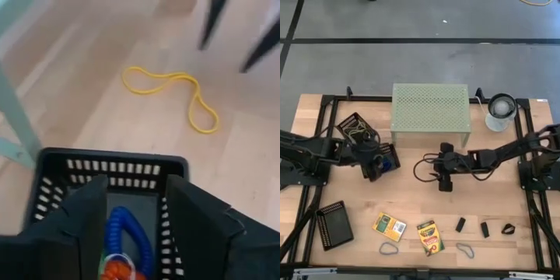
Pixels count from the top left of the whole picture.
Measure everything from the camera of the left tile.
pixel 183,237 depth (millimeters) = 88
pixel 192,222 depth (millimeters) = 80
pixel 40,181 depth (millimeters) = 178
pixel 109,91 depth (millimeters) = 283
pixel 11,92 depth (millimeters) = 145
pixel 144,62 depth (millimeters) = 306
